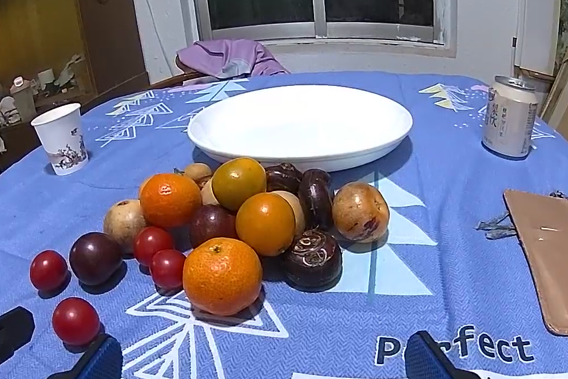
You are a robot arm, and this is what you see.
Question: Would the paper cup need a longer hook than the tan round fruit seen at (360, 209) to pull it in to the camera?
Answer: yes

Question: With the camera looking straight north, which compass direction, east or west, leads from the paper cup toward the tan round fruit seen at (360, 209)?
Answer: east

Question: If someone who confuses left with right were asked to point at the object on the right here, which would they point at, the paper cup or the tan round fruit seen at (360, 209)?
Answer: the paper cup

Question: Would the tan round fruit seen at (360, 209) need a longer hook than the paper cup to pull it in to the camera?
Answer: no

